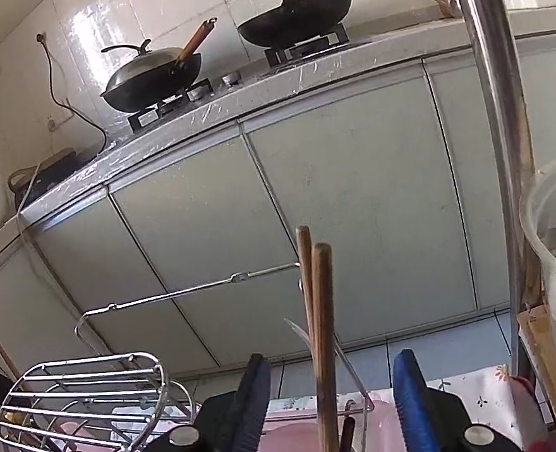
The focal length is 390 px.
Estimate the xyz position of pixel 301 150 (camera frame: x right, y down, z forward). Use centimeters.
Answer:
(4.6, -15.6, 80.1)

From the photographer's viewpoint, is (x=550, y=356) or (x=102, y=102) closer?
(x=550, y=356)

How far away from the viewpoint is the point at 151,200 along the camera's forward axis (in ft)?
2.993

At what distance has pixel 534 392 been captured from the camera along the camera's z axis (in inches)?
11.40

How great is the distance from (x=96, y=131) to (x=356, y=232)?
116.0 cm

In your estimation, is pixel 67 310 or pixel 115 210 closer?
pixel 115 210

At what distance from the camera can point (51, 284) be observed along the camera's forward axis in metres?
1.073

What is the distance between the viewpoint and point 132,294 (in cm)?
107.3

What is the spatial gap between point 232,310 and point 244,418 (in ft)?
3.203

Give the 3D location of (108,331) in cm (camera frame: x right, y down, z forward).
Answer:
(-57.5, 33.3, 117.9)

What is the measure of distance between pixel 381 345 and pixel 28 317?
1042 millimetres

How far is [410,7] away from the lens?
3.477ft

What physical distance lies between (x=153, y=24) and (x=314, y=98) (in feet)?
2.842

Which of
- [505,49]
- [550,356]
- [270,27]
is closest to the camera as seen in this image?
[505,49]

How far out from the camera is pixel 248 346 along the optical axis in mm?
1108

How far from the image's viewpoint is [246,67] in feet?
4.155

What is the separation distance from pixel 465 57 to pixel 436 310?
24.94 inches

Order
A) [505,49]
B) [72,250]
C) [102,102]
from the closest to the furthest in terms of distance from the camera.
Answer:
[505,49]
[72,250]
[102,102]

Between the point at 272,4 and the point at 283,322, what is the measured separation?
1004mm

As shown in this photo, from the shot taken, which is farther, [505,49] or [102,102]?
[102,102]

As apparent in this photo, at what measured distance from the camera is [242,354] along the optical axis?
1.129 metres

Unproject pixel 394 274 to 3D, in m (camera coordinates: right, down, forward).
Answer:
(0.280, 0.115, 0.906)

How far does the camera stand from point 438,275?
890 mm
